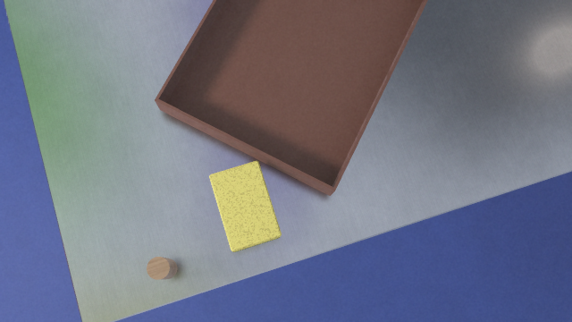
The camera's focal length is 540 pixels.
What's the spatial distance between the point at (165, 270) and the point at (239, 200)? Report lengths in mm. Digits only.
140
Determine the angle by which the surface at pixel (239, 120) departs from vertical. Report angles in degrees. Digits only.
90
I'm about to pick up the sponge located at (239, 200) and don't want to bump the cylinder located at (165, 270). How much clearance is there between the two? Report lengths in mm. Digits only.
81
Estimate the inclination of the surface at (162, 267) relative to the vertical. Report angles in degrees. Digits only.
90
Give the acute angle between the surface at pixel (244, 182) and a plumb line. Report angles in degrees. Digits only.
90
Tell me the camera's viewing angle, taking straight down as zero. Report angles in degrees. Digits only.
12
